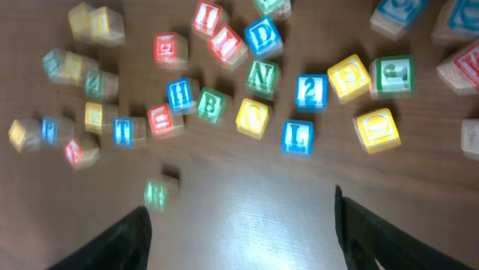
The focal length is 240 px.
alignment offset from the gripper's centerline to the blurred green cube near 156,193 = left 10.4 centimetres, down 12.7 centimetres
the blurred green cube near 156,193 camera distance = 31.1 centimetres
